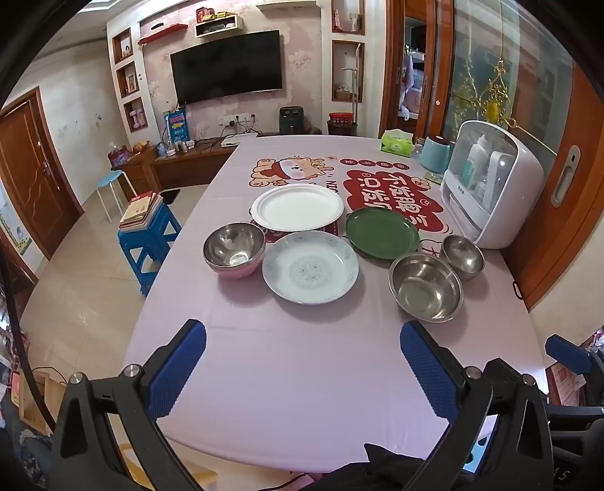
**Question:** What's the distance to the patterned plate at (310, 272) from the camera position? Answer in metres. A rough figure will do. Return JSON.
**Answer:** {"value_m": 0.45}

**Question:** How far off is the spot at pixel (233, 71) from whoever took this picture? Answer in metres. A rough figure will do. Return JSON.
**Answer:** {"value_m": 1.57}

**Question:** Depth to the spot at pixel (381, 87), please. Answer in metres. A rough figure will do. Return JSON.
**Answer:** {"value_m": 1.53}

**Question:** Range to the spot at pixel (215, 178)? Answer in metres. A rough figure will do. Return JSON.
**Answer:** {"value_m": 0.73}

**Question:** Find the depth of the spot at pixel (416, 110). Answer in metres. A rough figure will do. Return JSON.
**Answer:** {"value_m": 1.38}

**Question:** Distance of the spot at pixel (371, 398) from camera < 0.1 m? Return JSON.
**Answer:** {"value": false}

